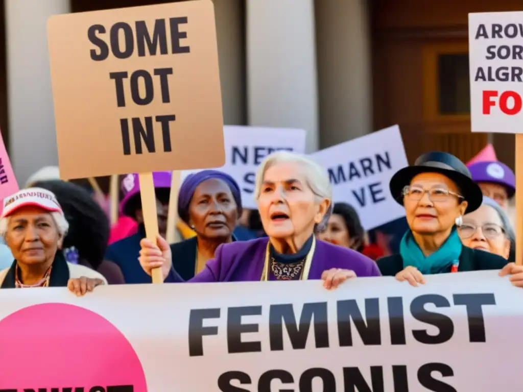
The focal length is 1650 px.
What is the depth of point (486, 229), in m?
8.383
